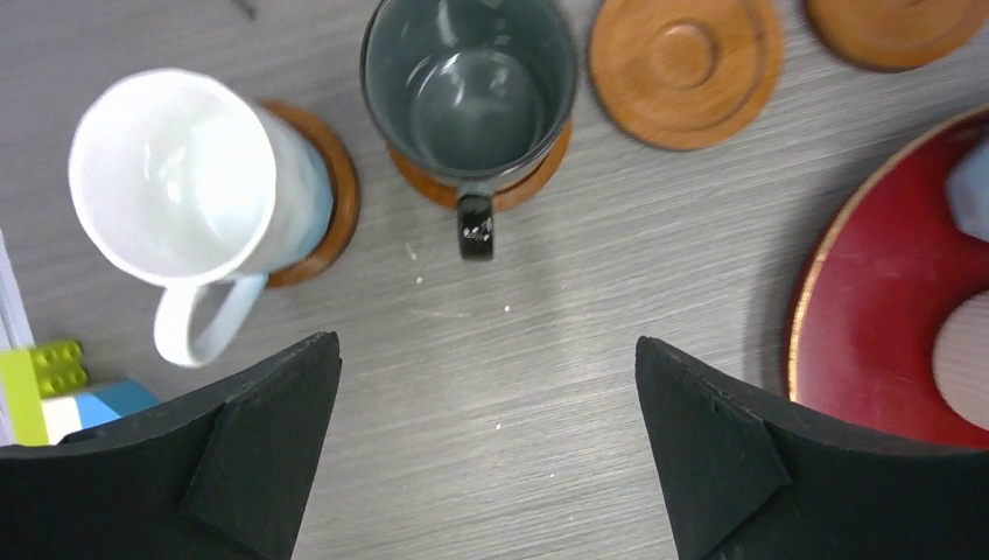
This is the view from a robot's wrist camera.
Prompt: How far should the hand move laterally to line up with the red tray at [897, 267]? I need it in centimeters. No need to be exact.
Response: About 24 centimetres to the right.

Prompt: Measured only along the gripper's pointing direction, how far away from the fingertips is the white cup at [201, 181]? I need it in centimeters. No need to be exact.
Response: About 10 centimetres.

Prompt: How far away along the pointing direction is the red tray at [897, 267] from the gripper fingertips? I need it in centimeters. No need to be exact.
Response: I'd say 12 centimetres.

Prompt: Is the orange coaster at [685, 57] beyond where the jaws end up after a 40 centimetres advance along their pointing direction?
Response: No

Prompt: Compute the lateral displacement of the orange coaster at [685, 57] from the center of the fingertips. I need it in centimeters. No need to be exact.
Response: That's 11 centimetres to the right.

Prompt: Is the arm lined up on the dark teal cup at [468, 61], give or take 3 centimetres?
Response: Yes

Prompt: What is the remaining forward travel for the fingers to reach the dark teal cup at [468, 61]? I need it in centimeters. No need to be exact.
Response: It's 19 centimetres.

